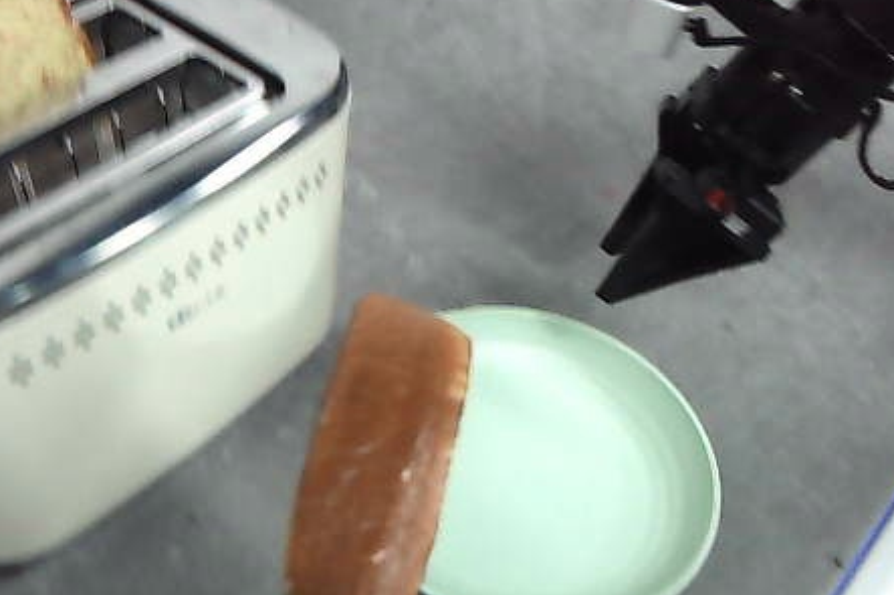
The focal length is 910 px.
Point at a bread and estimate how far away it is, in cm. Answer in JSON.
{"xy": [380, 460], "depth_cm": 10.1}
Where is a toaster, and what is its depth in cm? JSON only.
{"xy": [55, 349], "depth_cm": 33.7}
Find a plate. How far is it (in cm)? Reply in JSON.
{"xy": [598, 511], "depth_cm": 48.7}
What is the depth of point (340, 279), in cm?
58.4
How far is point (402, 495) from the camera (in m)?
0.099
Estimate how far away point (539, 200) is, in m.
0.644
